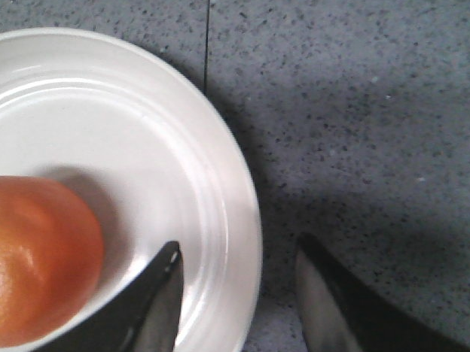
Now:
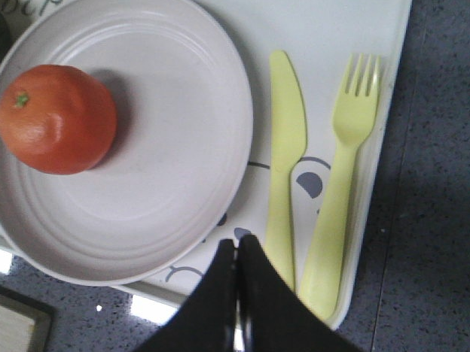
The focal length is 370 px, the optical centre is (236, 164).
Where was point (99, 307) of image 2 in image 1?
out of view
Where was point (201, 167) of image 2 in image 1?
out of view
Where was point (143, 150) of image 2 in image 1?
out of view
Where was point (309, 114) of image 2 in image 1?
out of view
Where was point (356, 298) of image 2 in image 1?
out of view
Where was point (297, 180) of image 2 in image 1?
out of view
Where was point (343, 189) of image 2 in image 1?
out of view
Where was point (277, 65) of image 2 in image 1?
out of view
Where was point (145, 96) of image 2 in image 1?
out of view
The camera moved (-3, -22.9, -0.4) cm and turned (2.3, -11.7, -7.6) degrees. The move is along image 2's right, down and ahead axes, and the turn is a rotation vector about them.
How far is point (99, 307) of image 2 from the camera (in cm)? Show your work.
Match in image 1: out of view, so can't triangulate
Estimated depth ≈ 25.8 cm
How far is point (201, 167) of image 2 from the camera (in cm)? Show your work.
Match in image 1: out of view, so can't triangulate
Estimated depth ≈ 25.5 cm
